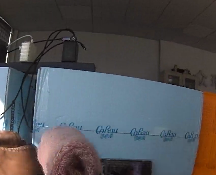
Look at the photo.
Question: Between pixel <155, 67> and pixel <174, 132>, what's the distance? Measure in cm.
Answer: roughly 409.7 cm

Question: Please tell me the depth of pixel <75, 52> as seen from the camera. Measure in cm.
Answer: roughly 53.7 cm

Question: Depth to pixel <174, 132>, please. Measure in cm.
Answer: roughly 50.9 cm

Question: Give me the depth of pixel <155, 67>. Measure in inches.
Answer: roughly 174.9 in

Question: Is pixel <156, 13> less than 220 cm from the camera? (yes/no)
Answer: no

